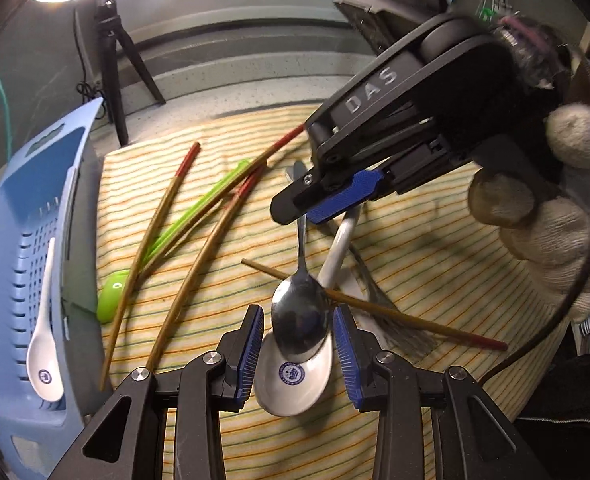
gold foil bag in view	No.
green plastic spoon pixel	112,297
stainless steel spoon visible	Yes.
